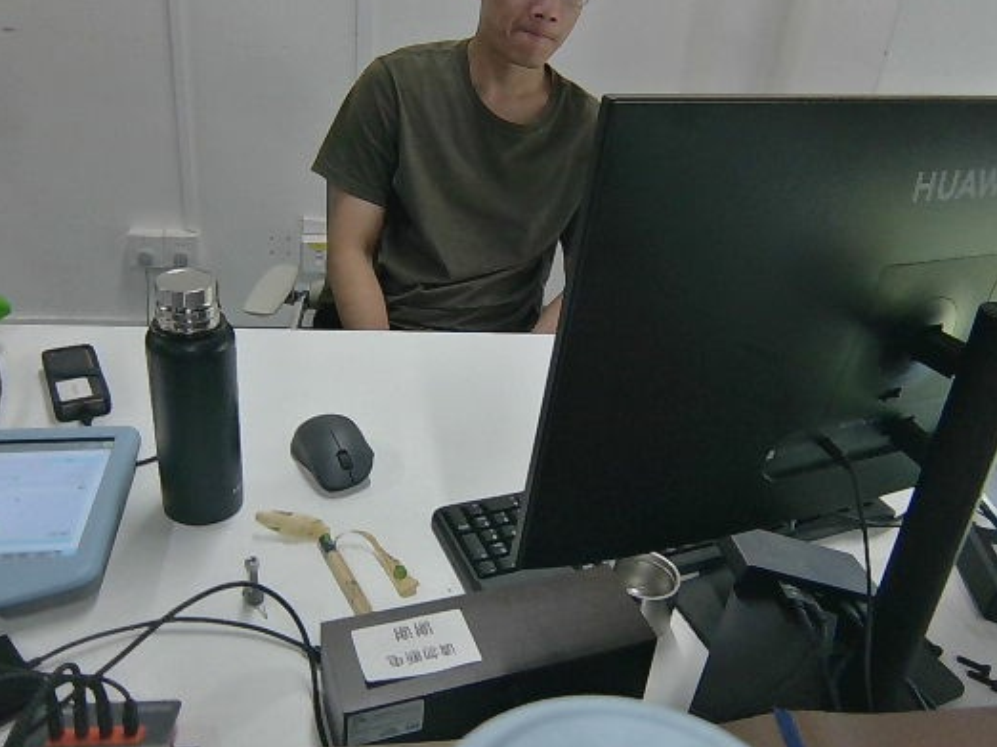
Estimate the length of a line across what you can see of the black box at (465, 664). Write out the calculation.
Real size: about 23.1 cm
Opposite edges: (322, 693), (648, 628)
Apparent size = sqrt((648 - 322)^2 + (693 - 628)^2) = 332 px
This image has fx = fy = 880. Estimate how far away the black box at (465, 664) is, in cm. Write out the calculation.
Depth = focal length * real size / apparent size = 880 * 23.1 / 332 = 61.2 cm
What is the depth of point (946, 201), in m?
0.54
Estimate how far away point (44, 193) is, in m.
2.18
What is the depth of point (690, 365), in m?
0.53
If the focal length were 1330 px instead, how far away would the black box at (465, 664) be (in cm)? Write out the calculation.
Depth = focal length * real size / apparent size = 1330 * 23.1 / 332 = 92.5 cm
